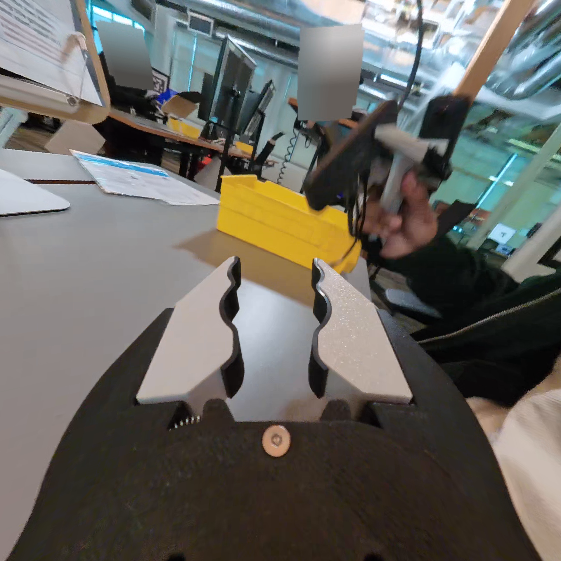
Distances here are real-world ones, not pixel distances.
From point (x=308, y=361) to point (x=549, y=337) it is 10.6 in.
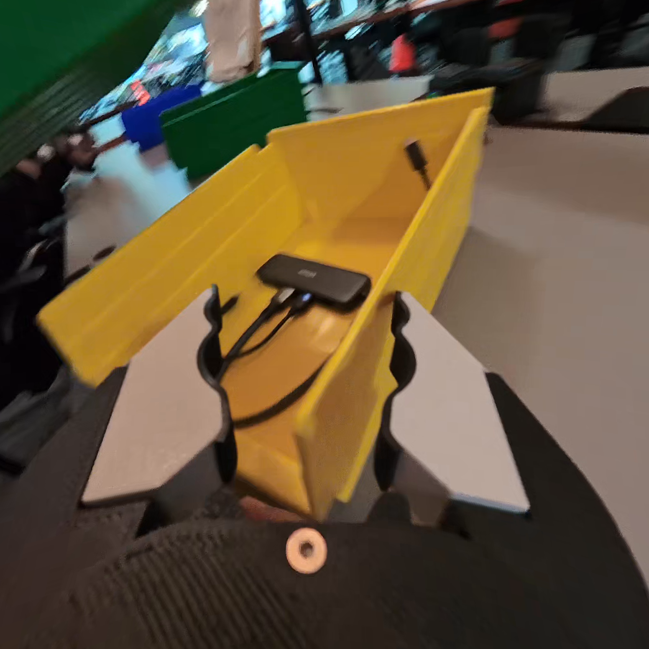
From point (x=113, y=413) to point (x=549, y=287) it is 10.6 in.
